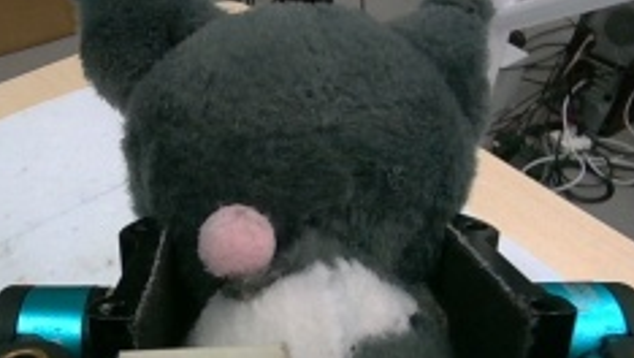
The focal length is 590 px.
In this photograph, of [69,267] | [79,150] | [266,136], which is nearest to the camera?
[266,136]

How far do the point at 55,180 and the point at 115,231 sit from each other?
75 millimetres

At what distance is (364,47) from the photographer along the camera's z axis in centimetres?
8.0

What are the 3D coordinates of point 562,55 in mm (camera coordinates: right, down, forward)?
(585, -293, 1546)

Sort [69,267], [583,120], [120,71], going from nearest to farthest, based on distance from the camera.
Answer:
1. [120,71]
2. [69,267]
3. [583,120]

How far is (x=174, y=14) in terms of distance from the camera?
9.5 centimetres

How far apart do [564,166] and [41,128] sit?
4.327ft

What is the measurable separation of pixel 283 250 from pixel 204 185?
13 millimetres

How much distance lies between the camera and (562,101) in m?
1.56

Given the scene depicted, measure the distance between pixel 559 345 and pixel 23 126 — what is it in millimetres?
466

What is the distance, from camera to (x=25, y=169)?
413 mm

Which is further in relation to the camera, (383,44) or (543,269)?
(543,269)

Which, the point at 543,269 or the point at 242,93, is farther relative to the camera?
the point at 543,269

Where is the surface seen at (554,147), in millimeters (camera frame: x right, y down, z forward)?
(564, -70, 1518)

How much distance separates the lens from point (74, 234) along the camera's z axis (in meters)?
0.37

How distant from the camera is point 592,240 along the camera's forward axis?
1.352 ft

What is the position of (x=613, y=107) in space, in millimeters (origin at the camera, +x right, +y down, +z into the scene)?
(681, -162, 1487)

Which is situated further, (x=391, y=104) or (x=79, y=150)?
(x=79, y=150)

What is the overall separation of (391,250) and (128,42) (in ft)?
0.17

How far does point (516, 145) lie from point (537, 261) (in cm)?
121.3

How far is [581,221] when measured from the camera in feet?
1.40

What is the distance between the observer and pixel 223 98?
0.07 meters

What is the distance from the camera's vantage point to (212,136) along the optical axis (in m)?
0.07
